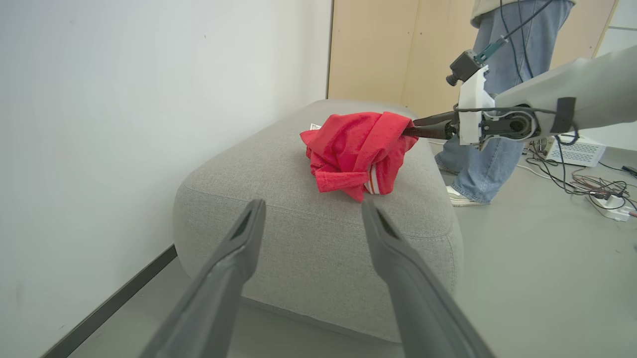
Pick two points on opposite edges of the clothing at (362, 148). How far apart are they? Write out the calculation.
Actual span ≈ 14.6 cm
Endpoints: (352, 114), (375, 193)
Apparent span = √((375 − 352)² + (193 − 114)²) = 82 px
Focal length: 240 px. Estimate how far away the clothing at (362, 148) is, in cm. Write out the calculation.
Depth = focal length × actual span ÷ apparent span = 240 × 14.6 ÷ 82 = 42.7 cm
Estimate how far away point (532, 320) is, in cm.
64.8
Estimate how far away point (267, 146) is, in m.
0.635
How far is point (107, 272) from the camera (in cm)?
59.3
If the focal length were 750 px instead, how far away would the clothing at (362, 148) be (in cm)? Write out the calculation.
Depth = focal length × actual span ÷ apparent span = 750 × 14.6 ÷ 82 = 133.5 cm
